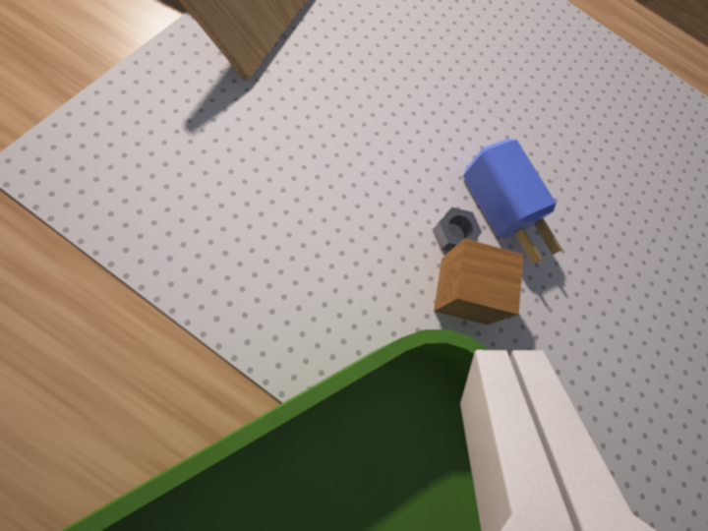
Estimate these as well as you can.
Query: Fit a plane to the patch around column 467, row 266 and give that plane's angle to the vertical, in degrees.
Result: 89
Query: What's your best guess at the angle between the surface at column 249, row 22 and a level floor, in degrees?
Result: 46
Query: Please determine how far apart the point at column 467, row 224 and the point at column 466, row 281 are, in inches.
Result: 1.7
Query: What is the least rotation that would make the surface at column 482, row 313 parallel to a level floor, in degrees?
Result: 90
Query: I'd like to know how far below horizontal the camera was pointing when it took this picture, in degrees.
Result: 70
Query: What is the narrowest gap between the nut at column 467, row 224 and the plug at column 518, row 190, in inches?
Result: 0.4
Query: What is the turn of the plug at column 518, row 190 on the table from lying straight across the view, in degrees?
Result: 64
